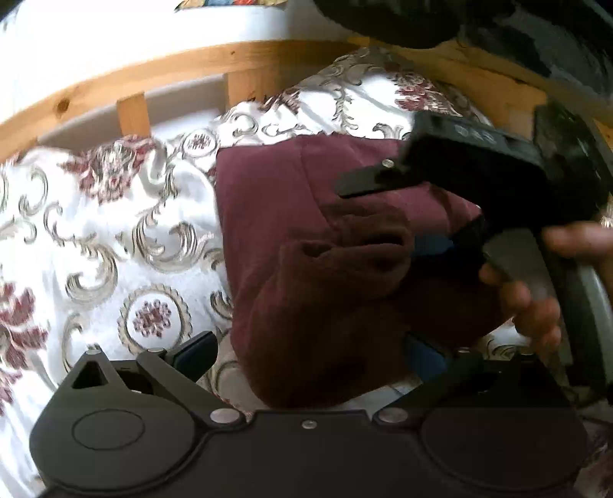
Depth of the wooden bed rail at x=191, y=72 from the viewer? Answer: Around 341 millimetres.
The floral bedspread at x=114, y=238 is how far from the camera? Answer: About 247 millimetres.
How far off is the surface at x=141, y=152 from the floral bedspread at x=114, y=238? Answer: I'd say 151 millimetres.
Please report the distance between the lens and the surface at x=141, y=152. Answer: Close to 323 millimetres.
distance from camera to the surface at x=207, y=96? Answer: The surface at x=207, y=96 sits about 403 millimetres away.
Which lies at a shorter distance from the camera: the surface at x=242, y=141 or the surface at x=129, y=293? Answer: Pretty sure it's the surface at x=129, y=293.
